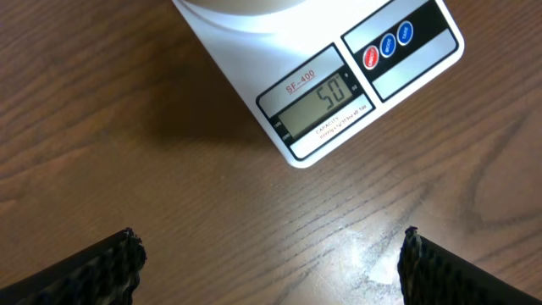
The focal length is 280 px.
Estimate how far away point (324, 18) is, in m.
0.187
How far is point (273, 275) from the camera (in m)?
0.218
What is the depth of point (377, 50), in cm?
19.1
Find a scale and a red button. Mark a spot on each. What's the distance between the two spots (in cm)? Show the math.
Scale: pixel (324, 60), depth ≈ 19.0 cm
Red button: pixel (371, 55), depth ≈ 19.1 cm
Gap in the image plane ≈ 3.3 cm
Depth gap = 19.1 - 19.0 = 0.1 cm
Straight-line distance = √(gap in the image plane² + depth gap²) = √(3.3² + 0.1²) = 3.3 cm
